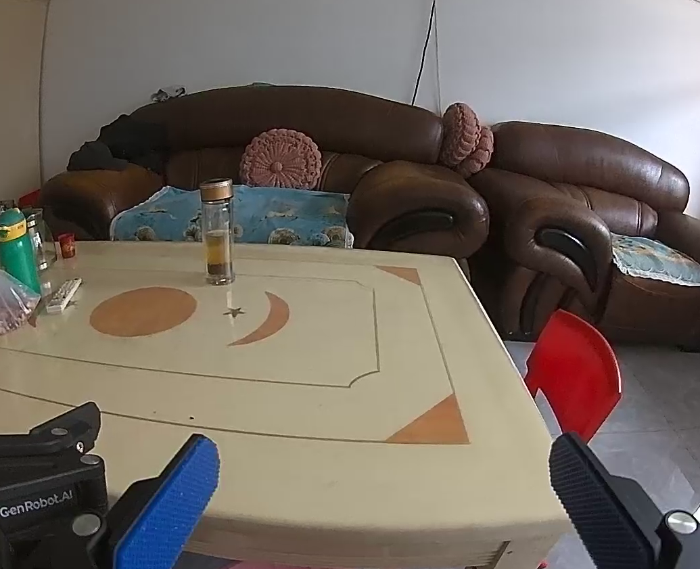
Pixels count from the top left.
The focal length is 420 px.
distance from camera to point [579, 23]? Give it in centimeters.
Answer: Approx. 177.7 centimeters
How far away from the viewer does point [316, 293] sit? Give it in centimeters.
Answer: Approx. 79.6 centimeters
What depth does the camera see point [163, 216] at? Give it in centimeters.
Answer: Approx. 146.4 centimeters
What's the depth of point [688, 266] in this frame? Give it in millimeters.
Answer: Approx. 1405 millimeters
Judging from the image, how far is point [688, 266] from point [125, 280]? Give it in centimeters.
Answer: Approx. 208.1 centimeters
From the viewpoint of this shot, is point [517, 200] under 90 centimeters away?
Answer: No
